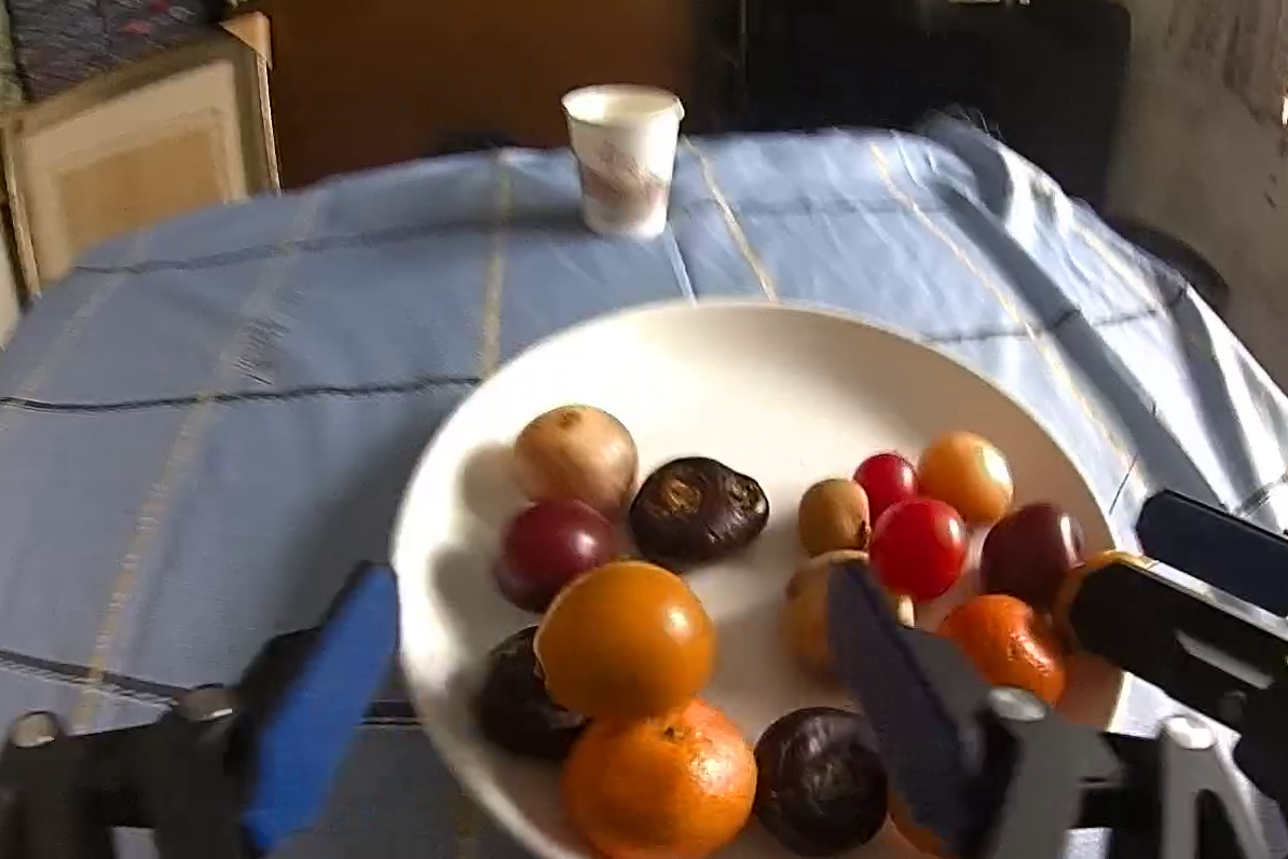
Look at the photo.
Q: Which is nearer to the camera, would you say: the tomato at (917, 543) or the white bowl at (791, 396)?
A: the tomato
Q: So how far away from us is the orange fruit at (659, 791) in this picture? A rough figure will do.
A: 5 inches
Q: Let me know the depth of the paper cup at (622, 128). A rough figure will do.
A: 15 inches
